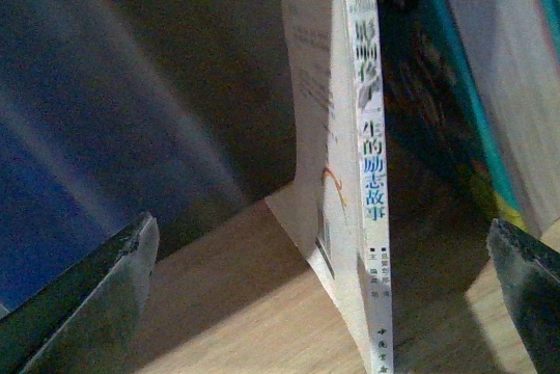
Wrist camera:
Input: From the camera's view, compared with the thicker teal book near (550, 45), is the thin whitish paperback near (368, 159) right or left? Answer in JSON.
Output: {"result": "left"}
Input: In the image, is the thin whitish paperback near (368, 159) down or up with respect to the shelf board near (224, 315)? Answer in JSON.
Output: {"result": "up"}
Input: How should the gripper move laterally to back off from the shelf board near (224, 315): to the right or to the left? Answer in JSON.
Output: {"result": "right"}
